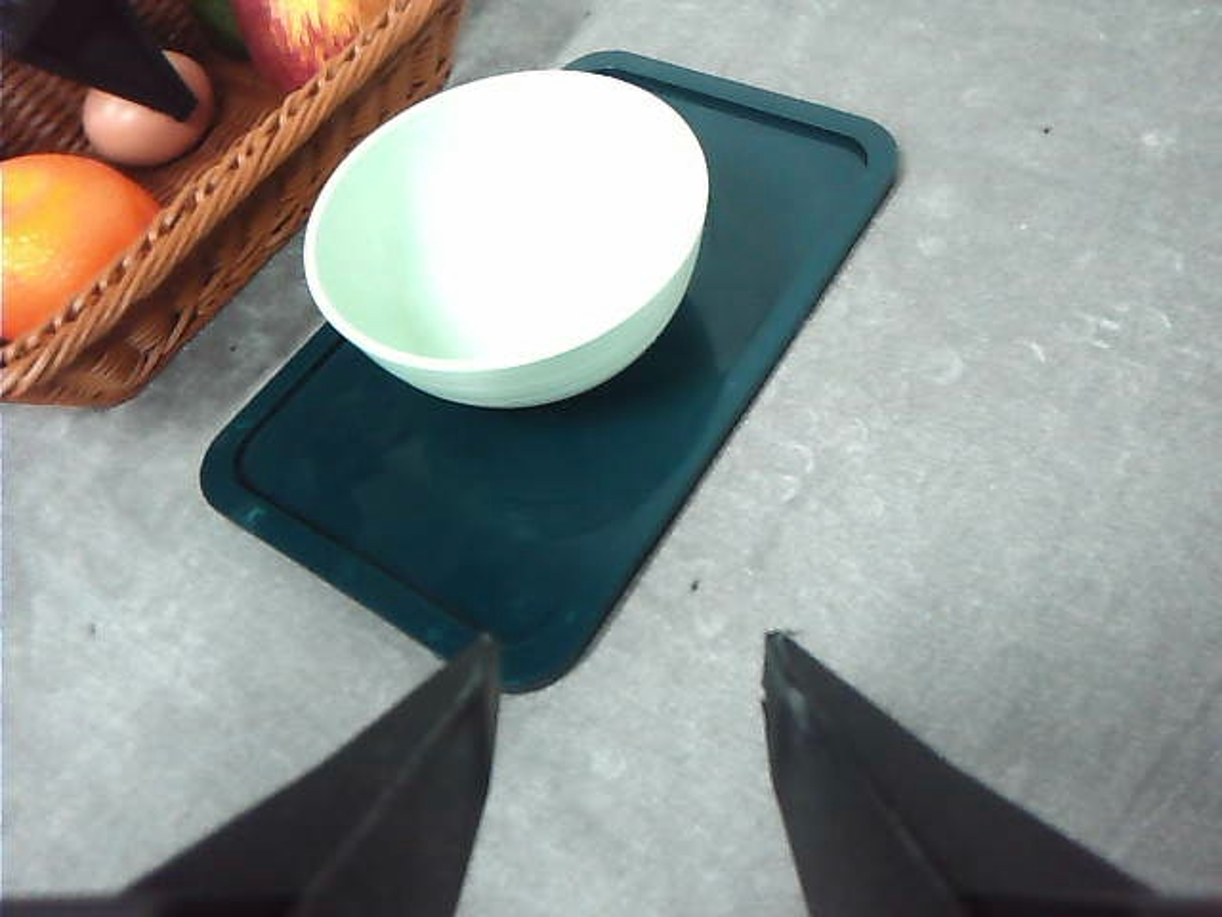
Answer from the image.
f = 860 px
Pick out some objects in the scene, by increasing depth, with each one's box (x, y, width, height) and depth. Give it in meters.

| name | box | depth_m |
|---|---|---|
| dark green tray | [200, 52, 697, 638] | 0.286 |
| orange fruit | [0, 153, 158, 187] | 0.304 |
| brown wicker basket | [0, 0, 464, 405] | 0.308 |
| light green bowl | [304, 71, 404, 336] | 0.332 |
| brown egg | [82, 52, 134, 114] | 0.367 |

